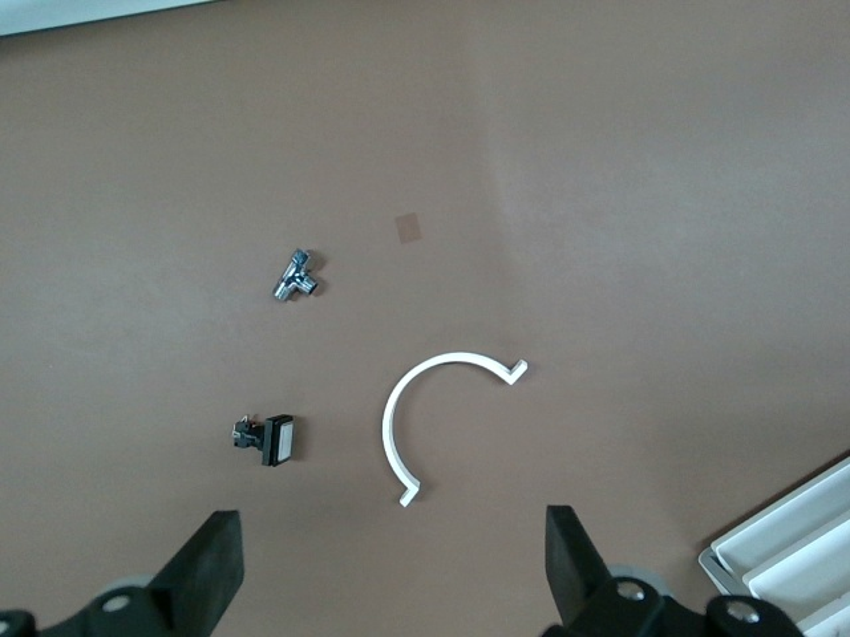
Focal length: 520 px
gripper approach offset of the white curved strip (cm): 38.4
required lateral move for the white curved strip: right
